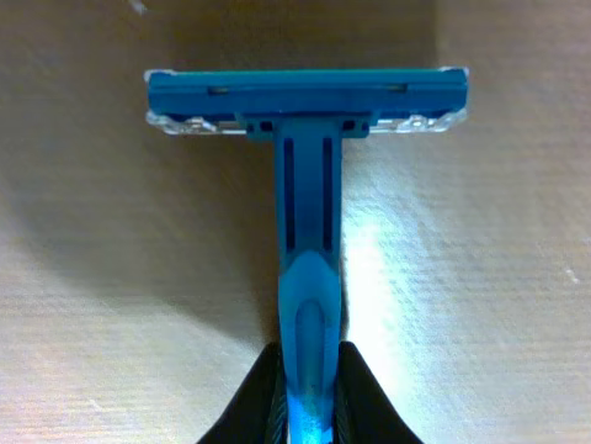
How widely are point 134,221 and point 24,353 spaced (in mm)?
46

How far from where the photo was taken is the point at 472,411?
0.122 m

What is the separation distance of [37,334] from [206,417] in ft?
0.161

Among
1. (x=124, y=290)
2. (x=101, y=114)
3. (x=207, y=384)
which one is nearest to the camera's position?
(x=101, y=114)

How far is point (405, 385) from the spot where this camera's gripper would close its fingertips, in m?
0.035

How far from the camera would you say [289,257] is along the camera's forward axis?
6.9cm

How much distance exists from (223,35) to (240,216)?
0.100 ft

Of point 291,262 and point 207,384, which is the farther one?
point 207,384

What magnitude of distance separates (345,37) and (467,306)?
68 millimetres

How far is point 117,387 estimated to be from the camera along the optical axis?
9.9cm

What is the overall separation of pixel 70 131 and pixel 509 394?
0.432 feet

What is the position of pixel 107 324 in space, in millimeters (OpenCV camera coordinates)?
(-40, 22, 86)

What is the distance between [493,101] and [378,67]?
2.1 cm

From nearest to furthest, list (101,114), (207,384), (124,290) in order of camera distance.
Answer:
(101,114)
(124,290)
(207,384)

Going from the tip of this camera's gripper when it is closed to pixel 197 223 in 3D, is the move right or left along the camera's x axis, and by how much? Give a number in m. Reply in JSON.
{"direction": "left", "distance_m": 0.018}

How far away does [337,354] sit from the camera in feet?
0.264

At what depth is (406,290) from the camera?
88 millimetres

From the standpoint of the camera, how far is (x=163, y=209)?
0.232 feet

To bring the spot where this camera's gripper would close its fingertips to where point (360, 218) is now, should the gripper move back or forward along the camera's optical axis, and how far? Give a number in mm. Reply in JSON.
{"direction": "back", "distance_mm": 19}

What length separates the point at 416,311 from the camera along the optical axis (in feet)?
0.304

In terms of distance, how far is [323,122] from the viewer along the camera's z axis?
61 mm

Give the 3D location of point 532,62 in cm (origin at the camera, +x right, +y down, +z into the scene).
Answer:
(3.7, -2.5, 6.1)

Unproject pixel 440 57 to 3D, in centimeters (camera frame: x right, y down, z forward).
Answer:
(2.2, -2.5, 6.0)

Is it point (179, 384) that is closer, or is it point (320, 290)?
point (320, 290)

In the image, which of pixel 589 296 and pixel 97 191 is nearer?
pixel 97 191

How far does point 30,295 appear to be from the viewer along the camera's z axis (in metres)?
0.079

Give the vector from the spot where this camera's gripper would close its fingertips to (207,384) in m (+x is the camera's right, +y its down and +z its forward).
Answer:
(-0.023, 0.007, 0.006)
